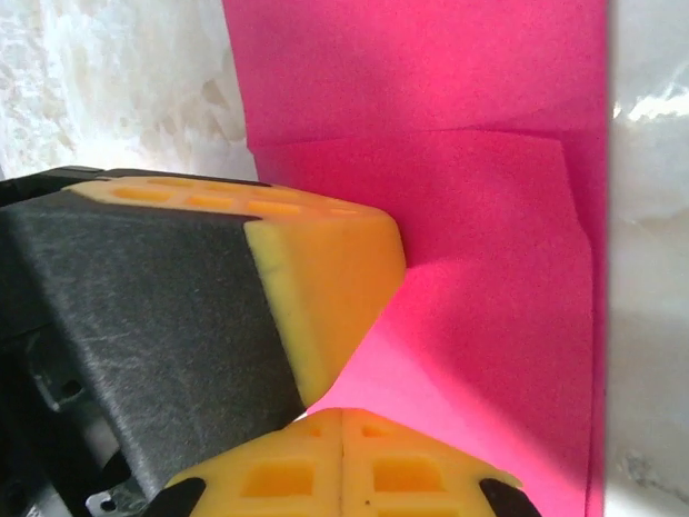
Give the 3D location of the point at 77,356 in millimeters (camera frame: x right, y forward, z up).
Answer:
(-38, 62, -14)

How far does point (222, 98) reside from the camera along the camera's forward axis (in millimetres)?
131

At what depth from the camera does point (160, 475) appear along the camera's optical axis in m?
0.068

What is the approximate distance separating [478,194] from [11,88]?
1.245ft

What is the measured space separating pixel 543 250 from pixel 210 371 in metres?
0.059

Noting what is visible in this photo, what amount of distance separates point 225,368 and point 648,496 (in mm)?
76

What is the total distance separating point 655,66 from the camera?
0.058m

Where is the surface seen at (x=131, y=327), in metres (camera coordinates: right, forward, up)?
(-0.031, 0.062, -0.010)

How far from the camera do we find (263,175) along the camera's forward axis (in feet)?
0.418

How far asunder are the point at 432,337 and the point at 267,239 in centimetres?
5.1

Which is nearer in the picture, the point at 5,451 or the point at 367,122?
the point at 5,451

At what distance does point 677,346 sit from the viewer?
6.5 cm

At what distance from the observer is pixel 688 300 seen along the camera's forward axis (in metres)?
0.062

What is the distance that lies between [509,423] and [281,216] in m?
0.064

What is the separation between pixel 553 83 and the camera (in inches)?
2.62

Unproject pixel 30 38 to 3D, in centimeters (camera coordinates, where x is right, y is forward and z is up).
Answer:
(-18.1, 25.0, 12.7)

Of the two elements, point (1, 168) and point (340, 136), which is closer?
point (340, 136)

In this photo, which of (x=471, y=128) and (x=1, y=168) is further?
(x=1, y=168)

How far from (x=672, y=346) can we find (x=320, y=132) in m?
0.081

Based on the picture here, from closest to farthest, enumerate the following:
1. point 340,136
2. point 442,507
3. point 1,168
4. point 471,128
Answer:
1. point 442,507
2. point 471,128
3. point 340,136
4. point 1,168

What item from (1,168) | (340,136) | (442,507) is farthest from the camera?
(1,168)

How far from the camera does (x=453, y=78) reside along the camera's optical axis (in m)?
0.078

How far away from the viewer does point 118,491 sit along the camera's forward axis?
0.081 m
